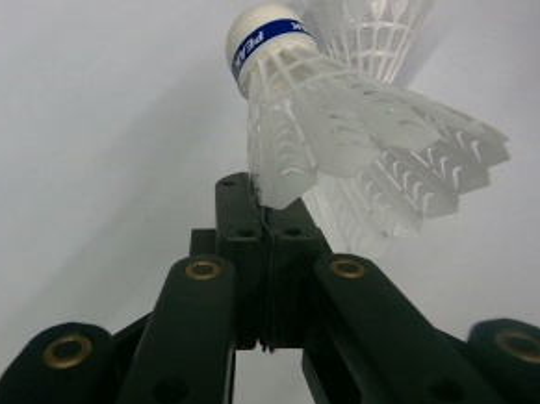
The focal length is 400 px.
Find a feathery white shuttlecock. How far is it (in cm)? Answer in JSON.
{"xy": [360, 145], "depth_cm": 9.1}
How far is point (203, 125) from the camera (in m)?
0.198
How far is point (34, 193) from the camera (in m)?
0.183
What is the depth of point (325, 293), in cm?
7.4
